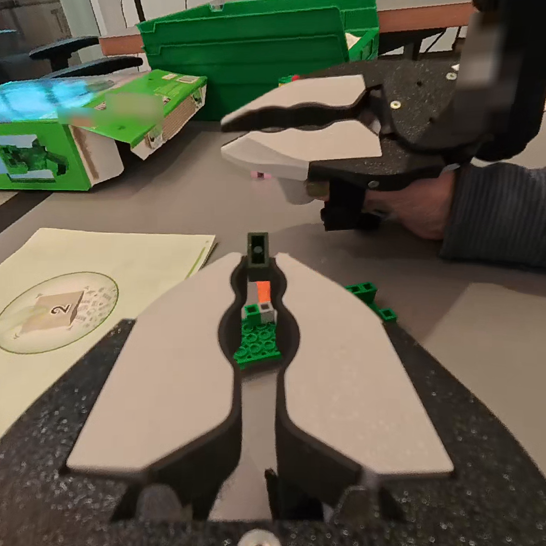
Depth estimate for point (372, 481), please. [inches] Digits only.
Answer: 2.5
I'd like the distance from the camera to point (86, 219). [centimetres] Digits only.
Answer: 37.4
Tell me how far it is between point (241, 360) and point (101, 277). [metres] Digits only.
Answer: 0.152
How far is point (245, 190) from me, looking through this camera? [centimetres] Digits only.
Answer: 39.5
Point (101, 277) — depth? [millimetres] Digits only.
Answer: 294
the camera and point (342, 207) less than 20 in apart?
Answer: Yep.
